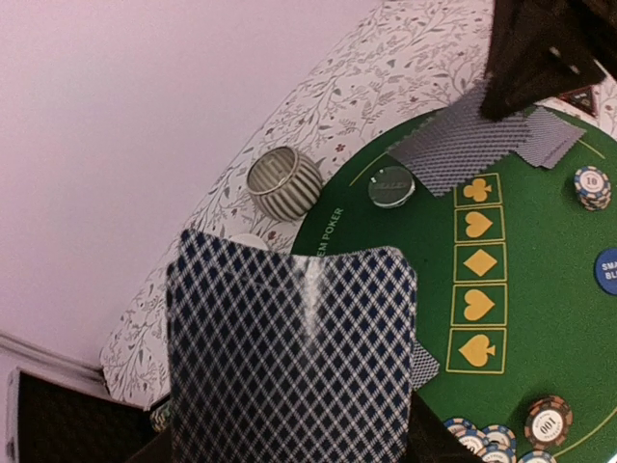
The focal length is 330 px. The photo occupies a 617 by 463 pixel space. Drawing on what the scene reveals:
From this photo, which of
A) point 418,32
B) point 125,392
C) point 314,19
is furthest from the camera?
point 314,19

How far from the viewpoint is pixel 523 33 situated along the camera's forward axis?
0.113 metres

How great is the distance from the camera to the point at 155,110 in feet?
1.679

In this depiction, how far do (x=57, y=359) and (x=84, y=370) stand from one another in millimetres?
67

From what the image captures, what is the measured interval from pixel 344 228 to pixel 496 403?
0.272 meters

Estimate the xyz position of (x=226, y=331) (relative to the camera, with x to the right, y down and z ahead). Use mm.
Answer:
(-15, 20, 60)

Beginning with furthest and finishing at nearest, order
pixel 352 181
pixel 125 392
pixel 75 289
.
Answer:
pixel 75 289
pixel 125 392
pixel 352 181

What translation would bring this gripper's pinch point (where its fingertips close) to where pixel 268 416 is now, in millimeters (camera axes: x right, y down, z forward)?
(-8, -14, -36)

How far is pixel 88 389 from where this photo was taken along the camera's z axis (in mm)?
529

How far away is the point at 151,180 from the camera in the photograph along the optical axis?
0.557 meters

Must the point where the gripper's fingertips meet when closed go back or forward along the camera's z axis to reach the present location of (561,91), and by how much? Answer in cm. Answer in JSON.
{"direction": "forward", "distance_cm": 4.1}

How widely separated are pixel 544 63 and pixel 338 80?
0.522 metres

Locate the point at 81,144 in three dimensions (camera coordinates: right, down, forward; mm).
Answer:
(-373, -138, 448)

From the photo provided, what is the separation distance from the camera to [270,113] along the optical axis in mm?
665

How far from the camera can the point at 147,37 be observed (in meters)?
0.449

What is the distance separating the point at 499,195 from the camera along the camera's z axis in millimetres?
324

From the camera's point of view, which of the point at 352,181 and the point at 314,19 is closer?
the point at 352,181

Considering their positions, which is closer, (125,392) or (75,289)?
(125,392)

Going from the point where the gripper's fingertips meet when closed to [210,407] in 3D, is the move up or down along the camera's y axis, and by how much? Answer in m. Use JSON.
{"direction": "up", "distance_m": 0.017}

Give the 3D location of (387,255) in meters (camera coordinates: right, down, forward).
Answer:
(0.018, 0.006, 0.072)

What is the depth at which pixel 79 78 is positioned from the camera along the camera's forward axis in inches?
15.90

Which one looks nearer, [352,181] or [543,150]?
[543,150]

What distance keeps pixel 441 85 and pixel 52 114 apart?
623 mm

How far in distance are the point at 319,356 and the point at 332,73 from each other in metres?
0.666

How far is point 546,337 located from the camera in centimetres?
23.3

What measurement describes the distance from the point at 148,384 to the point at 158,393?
0.034 m

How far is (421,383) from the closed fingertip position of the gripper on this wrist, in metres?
0.228
